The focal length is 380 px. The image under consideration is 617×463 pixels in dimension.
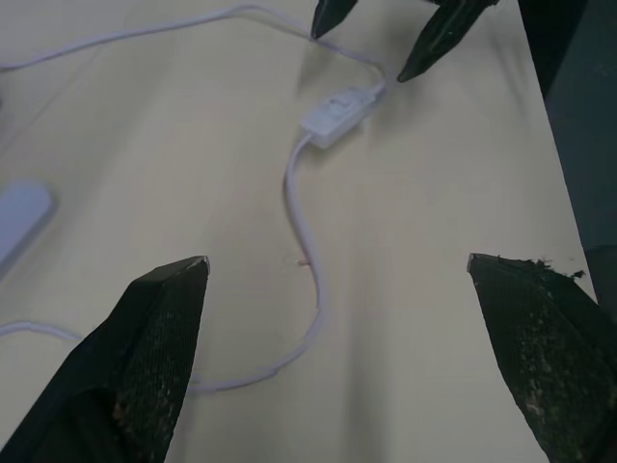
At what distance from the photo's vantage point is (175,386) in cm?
7.7

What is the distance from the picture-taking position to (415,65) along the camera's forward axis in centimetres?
22.3

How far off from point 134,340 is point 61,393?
12mm

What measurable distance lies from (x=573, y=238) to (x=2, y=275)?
1.098ft

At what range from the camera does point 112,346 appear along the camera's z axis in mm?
62

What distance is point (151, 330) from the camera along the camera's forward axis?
6.7cm

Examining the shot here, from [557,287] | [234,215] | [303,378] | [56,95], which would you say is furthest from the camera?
[56,95]

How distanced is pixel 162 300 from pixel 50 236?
0.201 metres

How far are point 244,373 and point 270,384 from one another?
13 mm

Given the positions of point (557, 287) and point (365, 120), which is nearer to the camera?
point (557, 287)

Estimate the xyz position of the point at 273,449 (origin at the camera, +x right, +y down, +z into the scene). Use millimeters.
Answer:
(-15, 92, 159)

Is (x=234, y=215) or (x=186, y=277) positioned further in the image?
(x=234, y=215)

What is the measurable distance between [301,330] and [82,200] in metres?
0.166

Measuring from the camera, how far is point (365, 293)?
0.208m

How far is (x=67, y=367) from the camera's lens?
0.061 meters

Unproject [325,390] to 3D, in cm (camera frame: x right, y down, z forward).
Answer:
(0.8, 7.4, 17.8)

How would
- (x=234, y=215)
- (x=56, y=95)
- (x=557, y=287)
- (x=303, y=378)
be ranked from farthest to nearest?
1. (x=56, y=95)
2. (x=234, y=215)
3. (x=303, y=378)
4. (x=557, y=287)

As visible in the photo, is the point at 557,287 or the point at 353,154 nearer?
the point at 557,287

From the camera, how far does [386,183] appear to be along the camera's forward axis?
252 mm

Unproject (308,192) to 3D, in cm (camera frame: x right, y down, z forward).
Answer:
(0.0, -2.6, 24.7)

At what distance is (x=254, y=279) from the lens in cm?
21.1

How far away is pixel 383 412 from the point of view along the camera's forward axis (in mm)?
173
